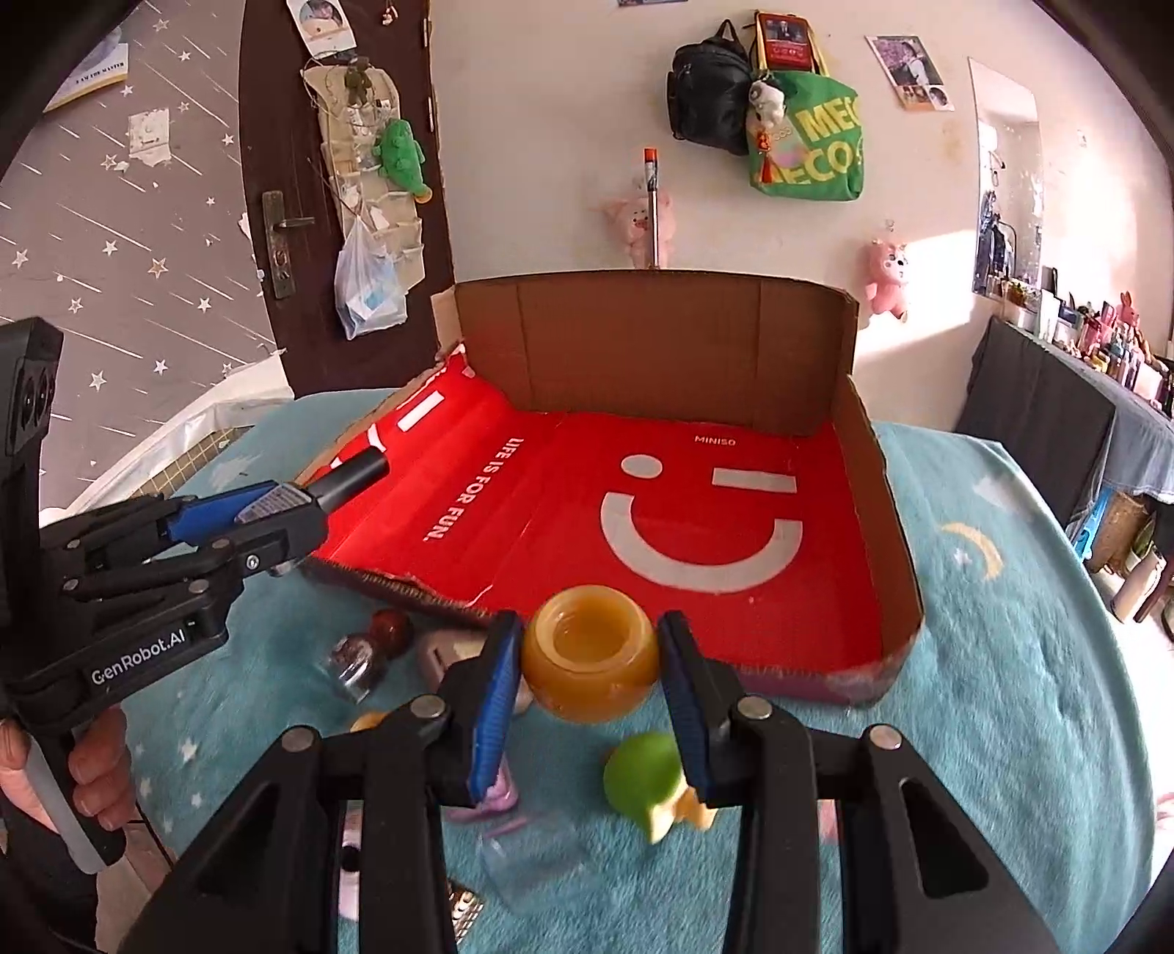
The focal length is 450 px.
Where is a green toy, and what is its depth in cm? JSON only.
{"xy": [646, 787], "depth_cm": 14.2}
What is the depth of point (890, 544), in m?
0.178
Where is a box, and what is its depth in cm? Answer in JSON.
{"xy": [666, 439], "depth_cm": 38.0}
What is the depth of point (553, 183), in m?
1.115
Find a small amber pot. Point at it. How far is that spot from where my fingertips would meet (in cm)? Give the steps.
Where the fingertips would meet: at (592, 633), depth ≈ 12.9 cm
Small amber pot: at (588, 647), depth ≈ 10.7 cm
Forward = object depth − fingertip depth = 10.7 − 12.9 = -2.2 cm
Right of the fingertips ≈ -0.1 cm
Down from the fingertips ≈ -0.3 cm
Straight-line distance = √(forward² + right² + down²) = √((-2.2)² + (-0.1)² + (-0.3)²) = 2.2 cm
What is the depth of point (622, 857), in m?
0.140
